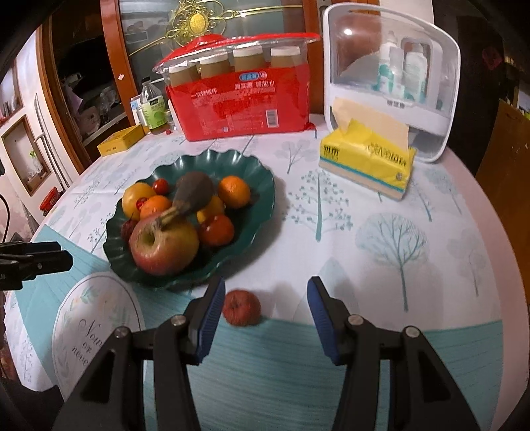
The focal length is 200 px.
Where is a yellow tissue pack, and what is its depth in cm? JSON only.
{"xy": [374, 159], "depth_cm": 22.1}
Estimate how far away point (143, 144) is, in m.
0.490
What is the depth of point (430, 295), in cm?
14.5
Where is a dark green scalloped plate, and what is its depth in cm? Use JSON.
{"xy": [247, 220], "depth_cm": 22.4}
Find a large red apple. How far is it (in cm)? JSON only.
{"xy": [162, 249], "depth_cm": 15.3}
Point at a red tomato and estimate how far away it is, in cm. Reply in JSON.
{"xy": [216, 232], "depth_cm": 19.1}
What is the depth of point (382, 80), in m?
0.231
